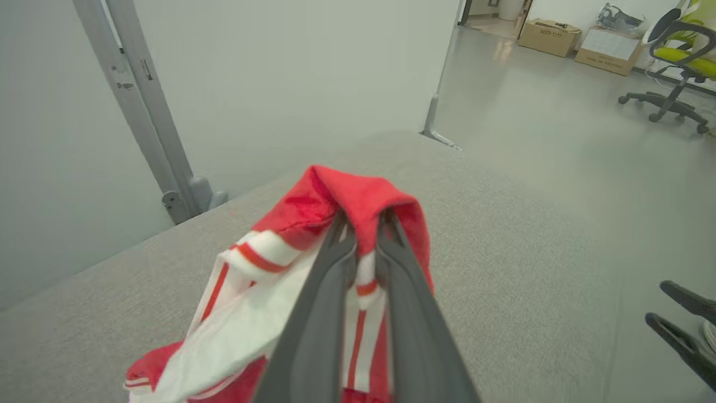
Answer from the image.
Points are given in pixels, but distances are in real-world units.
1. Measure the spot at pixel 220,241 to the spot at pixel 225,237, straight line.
Close to 0.7 cm.
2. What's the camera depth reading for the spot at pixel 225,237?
About 31.1 cm from the camera.
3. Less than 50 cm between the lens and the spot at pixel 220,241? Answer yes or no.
Yes
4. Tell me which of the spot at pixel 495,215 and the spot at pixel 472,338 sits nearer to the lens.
The spot at pixel 472,338 is nearer the lens.
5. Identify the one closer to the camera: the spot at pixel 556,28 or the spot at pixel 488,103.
The spot at pixel 488,103 is nearer the lens.
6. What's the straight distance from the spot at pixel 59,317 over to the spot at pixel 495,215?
About 50.5 cm apart.
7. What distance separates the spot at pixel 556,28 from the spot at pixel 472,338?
About 328.8 cm, straight-line.
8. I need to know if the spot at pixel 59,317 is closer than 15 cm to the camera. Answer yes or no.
No
